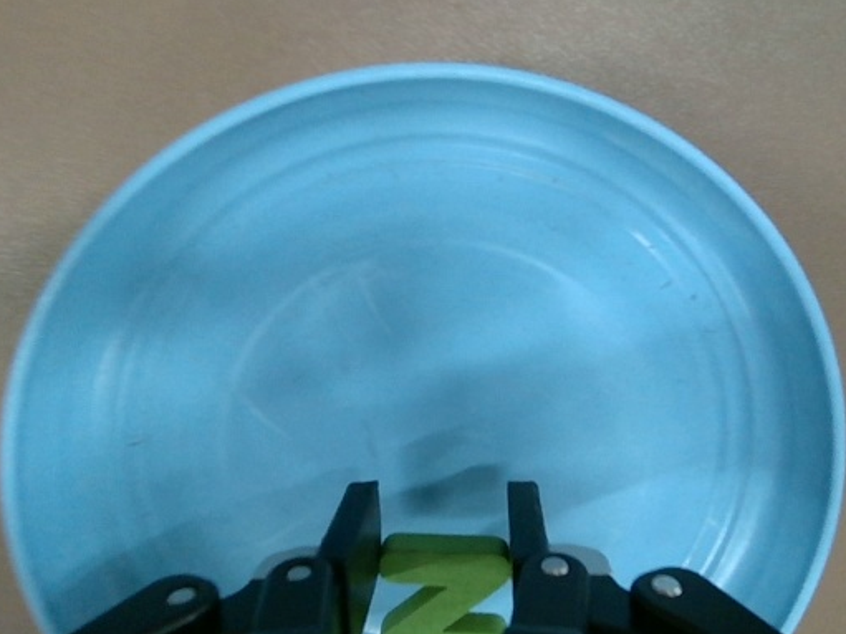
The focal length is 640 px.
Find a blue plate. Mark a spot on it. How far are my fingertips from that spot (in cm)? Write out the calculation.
Where the fingertips would meet: pixel (441, 517), depth ≈ 16.4 cm
Blue plate: pixel (134, 298), depth ≈ 14.9 cm
Ahead = object depth - fingertip depth = 14.9 - 16.4 = -1.5 cm
Right of the fingertips ≈ -7.1 cm
Down from the fingertips ≈ -5.6 cm
Straight-line distance = sqrt(ahead^2 + right^2 + down^2) = sqrt((-1.5)^2 + (-7.1)^2 + (-5.6)^2) = 9.2 cm
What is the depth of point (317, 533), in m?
0.171
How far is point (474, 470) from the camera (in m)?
0.173
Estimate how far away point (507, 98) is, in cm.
13.7
